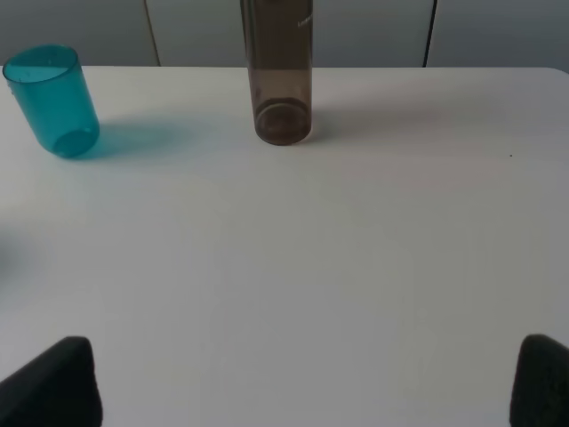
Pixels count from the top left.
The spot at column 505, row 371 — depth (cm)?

about 32.5 cm

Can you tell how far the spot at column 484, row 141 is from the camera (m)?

about 0.488 m

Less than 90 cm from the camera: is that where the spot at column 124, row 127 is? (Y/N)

Y

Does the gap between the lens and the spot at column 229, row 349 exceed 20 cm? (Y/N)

Y

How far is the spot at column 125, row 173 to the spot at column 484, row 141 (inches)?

about 12.5 in

